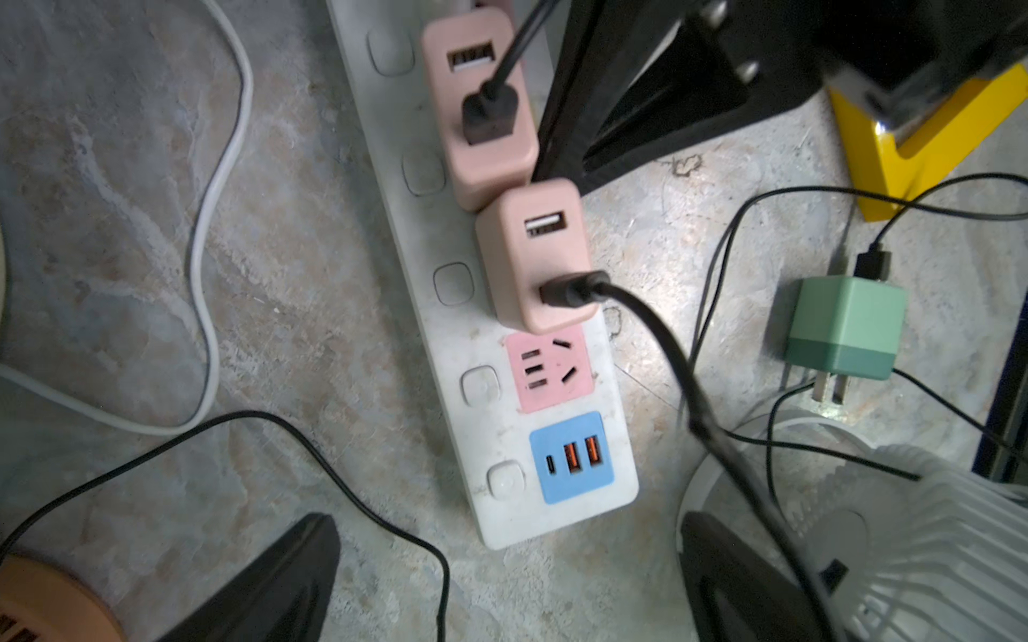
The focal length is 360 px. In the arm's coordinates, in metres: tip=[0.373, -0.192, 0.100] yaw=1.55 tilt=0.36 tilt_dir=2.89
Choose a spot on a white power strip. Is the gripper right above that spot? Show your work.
White power strip: at (522, 451)
Going straight down, the gripper lands at: (496, 433)
Offset right in the image ≈ 0.012 m
Offset up in the image ≈ -0.009 m
Image right, in the arm's axes = (cos(yaw), sin(yaw)) = (cos(1.55), sin(1.55)) = (0.021, 1.000)
Image up, in the arm's axes = (-sin(yaw), cos(yaw)) = (-1.000, 0.021)
Move = offset right × image right + offset up × image up = 0.012 × (0.021, 1.000) + (-0.009) × (-1.000, 0.021) = (0.009, 0.012) m
New position = tip + move = (0.373, -0.192) + (0.009, 0.012) = (0.382, -0.180) m
Length of the move = √(0.009² + 0.012²) = 0.015 m
Lined up (within 0.02 m)? 0.015 < 0.02, so yes
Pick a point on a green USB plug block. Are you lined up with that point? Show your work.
Green USB plug block: at (847, 319)
Going straight down, the gripper lands at: (496, 433)
Offset right in the image ≈ 0.176 m
Offset up in the image ≈ 0.043 m
Image right, in the arm's axes = (cos(yaw), sin(yaw)) = (cos(1.55), sin(1.55)) = (0.021, 1.000)
Image up, in the arm's axes = (-sin(yaw), cos(yaw)) = (-1.000, 0.021)
Move = offset right × image right + offset up × image up = 0.176 × (0.021, 1.000) + 0.043 × (-1.000, 0.021) = (-0.039, 0.177) m
New position = tip + move = (0.373, -0.192) + (-0.039, 0.177) = (0.334, -0.015) m
Length of the move = √((-0.039)² + 0.177²) = 0.181 m
Lined up (within 0.02 m)? 0.181 ≥ 0.02, so no
